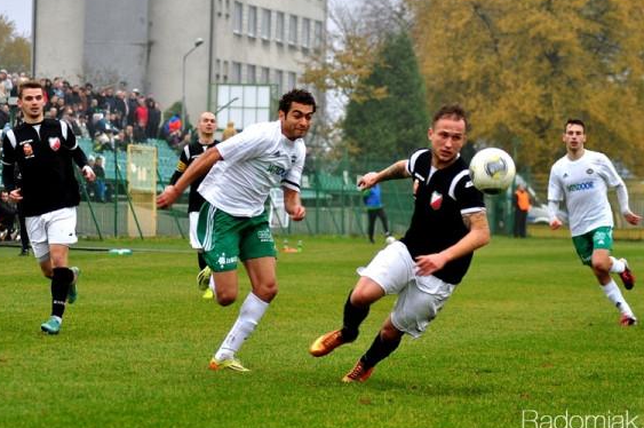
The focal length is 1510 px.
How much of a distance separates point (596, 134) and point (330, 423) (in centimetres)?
6377

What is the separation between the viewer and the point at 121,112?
40.4 metres

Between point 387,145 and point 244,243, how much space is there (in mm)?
58944

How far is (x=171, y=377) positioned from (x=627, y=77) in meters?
63.7

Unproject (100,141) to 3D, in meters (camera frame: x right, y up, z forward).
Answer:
(-5.33, 1.74, 36.24)

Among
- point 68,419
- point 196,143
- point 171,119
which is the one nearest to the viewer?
point 68,419

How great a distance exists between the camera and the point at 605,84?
7161cm

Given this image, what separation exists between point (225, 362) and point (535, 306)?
851 centimetres

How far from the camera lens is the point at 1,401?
9.01 m

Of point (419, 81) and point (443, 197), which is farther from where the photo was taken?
point (419, 81)

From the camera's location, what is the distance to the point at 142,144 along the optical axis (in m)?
38.4

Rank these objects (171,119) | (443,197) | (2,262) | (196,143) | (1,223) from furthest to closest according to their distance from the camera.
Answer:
(171,119)
(1,223)
(2,262)
(196,143)
(443,197)

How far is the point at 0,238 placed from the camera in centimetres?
3092

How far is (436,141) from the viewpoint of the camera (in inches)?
406

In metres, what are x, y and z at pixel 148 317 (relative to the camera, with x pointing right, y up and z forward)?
(-1.77, -1.06, 15.40)

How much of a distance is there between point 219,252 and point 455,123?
2191 mm

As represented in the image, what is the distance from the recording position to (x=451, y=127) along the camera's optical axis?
10260 millimetres

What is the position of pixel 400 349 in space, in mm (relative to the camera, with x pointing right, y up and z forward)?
(685, -1177, 13093)

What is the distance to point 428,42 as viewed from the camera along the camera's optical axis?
71.6 meters

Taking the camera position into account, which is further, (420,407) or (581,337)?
(581,337)

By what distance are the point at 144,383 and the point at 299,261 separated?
1921 centimetres

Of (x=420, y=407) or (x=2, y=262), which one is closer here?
(x=420, y=407)

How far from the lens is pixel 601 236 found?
16938 mm
